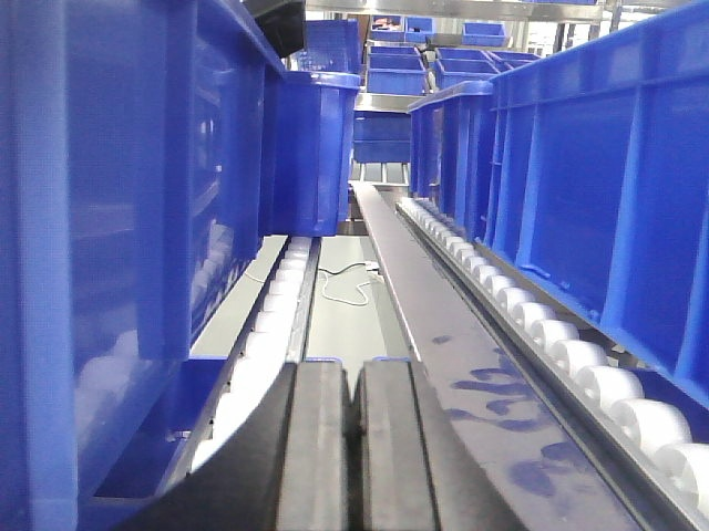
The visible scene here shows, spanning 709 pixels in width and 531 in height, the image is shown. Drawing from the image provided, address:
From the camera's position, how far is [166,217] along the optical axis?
226 millimetres

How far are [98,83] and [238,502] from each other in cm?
14.4

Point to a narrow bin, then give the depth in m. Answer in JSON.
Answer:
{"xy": [315, 134], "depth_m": 0.565}

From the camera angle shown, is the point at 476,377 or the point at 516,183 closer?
the point at 476,377

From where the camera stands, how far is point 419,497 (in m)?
0.07

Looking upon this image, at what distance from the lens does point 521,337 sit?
0.36 metres

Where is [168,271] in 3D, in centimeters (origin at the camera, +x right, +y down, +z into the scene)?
(-7.2, 1.3, 22.9)

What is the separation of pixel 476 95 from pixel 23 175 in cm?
47.8

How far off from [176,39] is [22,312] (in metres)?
0.12

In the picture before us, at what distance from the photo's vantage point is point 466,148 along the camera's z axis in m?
0.58

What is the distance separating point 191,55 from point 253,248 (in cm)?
22.4

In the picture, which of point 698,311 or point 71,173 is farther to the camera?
point 698,311

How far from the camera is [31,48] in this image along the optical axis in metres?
0.13

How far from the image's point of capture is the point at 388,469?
0.07 m

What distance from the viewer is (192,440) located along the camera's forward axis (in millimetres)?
259

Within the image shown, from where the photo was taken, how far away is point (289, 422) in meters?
0.09

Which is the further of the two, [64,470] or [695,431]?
[695,431]

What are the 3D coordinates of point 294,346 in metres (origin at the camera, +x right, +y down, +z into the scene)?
(-0.030, 0.066, 0.340)
